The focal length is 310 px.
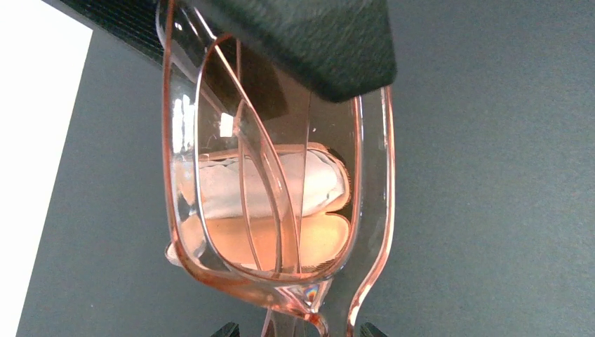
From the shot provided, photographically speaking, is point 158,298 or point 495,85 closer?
point 495,85

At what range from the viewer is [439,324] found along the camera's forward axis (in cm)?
19.4

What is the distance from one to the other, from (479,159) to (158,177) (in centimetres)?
31.9

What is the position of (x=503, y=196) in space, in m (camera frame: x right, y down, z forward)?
(0.133, 0.019, 0.194)

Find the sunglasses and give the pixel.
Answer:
[281,176]

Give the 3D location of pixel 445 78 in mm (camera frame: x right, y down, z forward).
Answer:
(113, -67, 228)

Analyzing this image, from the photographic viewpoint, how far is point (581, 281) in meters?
0.168

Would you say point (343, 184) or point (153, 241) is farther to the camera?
point (153, 241)

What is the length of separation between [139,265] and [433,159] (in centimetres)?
31.6

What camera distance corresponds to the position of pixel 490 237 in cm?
19.2

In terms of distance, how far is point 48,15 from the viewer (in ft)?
1.563

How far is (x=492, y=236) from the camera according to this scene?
0.192 metres

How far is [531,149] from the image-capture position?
19.3 cm

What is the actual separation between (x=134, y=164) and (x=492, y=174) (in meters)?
0.376

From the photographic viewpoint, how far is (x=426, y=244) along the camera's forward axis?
8.21 inches

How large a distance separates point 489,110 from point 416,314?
148 mm

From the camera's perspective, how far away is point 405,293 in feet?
0.681

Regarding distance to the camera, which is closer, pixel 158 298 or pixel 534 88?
pixel 534 88
